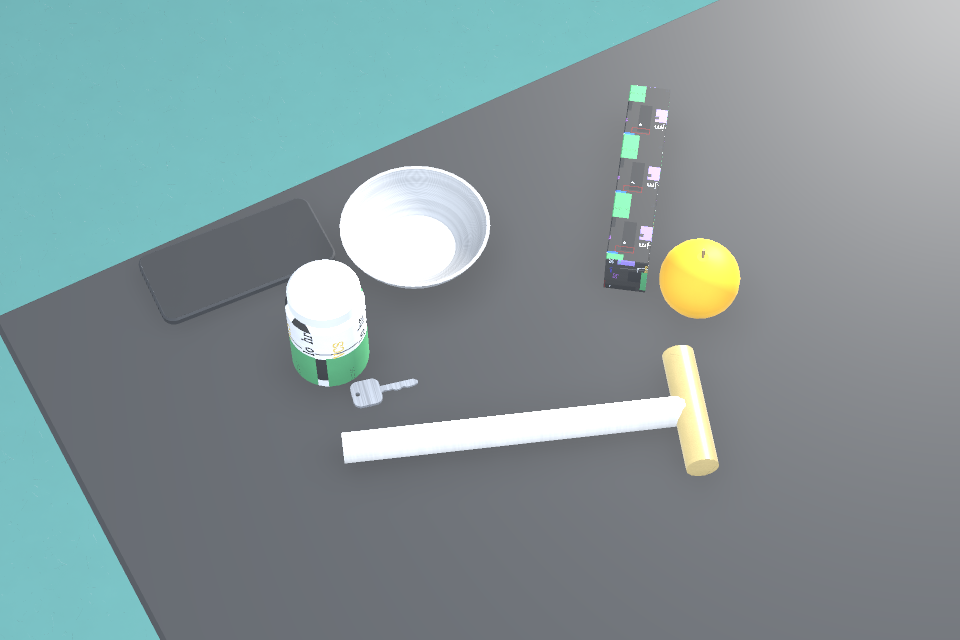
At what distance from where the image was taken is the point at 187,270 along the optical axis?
1748 mm

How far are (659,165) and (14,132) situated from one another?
1483mm

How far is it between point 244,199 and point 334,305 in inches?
52.23

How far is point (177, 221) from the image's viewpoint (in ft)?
9.481

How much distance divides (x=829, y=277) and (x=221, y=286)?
52.3 cm

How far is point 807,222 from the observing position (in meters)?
1.786

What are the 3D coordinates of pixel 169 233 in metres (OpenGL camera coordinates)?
(-0.440, 0.123, -2.878)

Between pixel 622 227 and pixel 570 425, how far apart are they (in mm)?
192

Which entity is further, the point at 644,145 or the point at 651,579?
the point at 644,145

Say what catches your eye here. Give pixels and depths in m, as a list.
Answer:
- key [375,391]: 1.685 m
- box [637,189]: 1.753 m

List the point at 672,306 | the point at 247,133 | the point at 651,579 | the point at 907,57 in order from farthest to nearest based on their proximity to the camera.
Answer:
the point at 247,133 > the point at 907,57 > the point at 672,306 > the point at 651,579

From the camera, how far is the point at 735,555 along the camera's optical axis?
160.2 cm

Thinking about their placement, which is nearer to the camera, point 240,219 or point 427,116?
point 240,219

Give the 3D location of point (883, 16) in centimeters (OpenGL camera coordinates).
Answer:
(38.2, 28.7, -192.2)

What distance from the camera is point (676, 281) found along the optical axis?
1.688 metres

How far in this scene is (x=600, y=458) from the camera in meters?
1.652

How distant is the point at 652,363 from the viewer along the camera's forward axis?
170.3cm

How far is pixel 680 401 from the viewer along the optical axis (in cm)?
165.2
